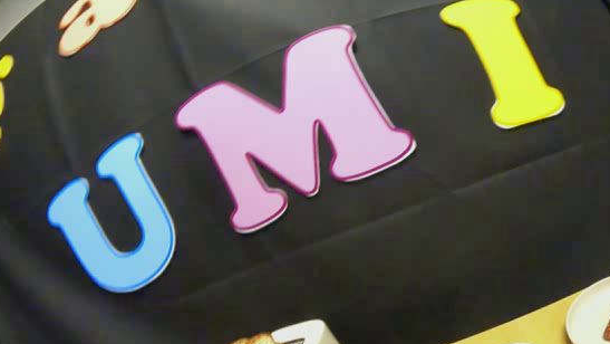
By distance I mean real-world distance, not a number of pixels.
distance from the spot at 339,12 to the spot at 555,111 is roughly 47.4 centimetres
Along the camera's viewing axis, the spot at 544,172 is 58.4 centimetres out.
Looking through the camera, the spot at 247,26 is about 67.4 centimetres away.
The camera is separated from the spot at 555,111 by 58.2 centimetres.
